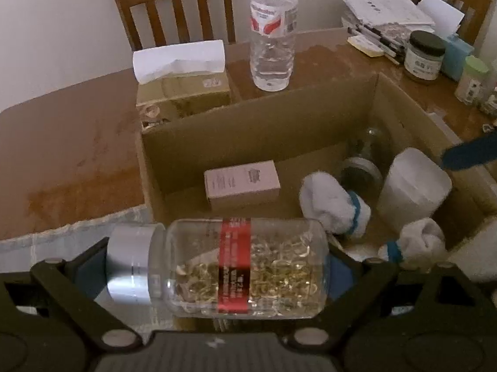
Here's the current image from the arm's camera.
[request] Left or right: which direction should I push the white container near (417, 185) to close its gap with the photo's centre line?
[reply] Left
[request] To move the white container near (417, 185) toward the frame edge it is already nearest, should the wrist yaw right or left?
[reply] Left
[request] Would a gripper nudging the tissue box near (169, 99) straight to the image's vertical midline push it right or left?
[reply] Right
